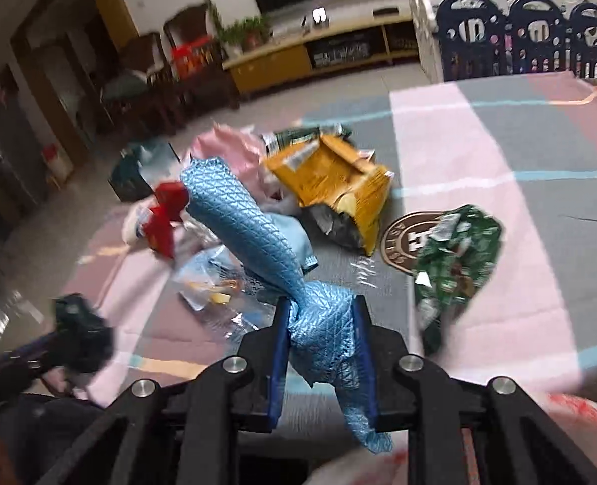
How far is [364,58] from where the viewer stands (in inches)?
77.21

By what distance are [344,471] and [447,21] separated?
1557 millimetres

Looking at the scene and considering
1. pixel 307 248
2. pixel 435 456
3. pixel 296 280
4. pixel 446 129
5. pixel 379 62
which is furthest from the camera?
pixel 379 62

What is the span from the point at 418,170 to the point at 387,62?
7.140 feet

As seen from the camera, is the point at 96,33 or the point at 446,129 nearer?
the point at 446,129

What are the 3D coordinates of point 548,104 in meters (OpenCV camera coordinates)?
(0.404, -0.223, 0.340)

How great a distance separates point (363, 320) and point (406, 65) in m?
2.389

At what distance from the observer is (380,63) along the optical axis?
2.061 metres

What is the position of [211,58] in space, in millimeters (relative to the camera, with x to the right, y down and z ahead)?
(-744, -1476, 2123)

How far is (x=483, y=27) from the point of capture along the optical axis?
3.168ft

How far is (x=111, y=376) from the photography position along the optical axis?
274 mm

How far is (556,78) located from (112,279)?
2.872 feet

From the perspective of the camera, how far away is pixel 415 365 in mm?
74

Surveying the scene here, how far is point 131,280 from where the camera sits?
0.381 meters

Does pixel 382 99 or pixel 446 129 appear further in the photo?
pixel 382 99

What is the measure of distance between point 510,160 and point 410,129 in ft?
0.516

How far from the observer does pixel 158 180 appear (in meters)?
0.520

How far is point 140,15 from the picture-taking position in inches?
84.47

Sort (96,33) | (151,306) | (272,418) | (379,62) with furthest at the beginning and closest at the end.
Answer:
(96,33), (379,62), (151,306), (272,418)

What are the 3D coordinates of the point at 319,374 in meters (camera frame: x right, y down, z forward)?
(0.008, 0.053, 0.116)

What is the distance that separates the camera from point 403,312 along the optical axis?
0.752ft

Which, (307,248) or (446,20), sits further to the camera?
(446,20)

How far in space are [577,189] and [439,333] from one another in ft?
0.794
